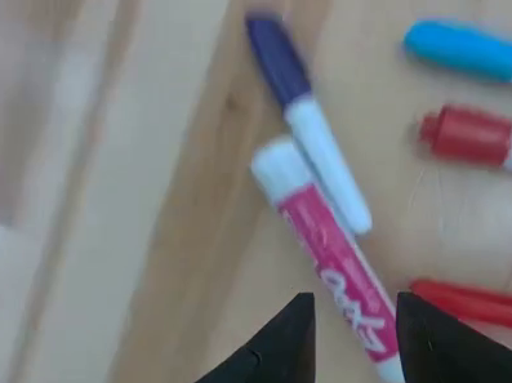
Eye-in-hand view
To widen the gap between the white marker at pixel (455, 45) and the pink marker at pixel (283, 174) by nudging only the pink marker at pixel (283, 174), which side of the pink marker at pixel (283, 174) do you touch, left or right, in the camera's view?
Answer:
right
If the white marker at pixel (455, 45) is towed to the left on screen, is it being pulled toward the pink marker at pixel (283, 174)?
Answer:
yes
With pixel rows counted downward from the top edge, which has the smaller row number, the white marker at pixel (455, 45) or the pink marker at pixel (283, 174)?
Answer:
the white marker
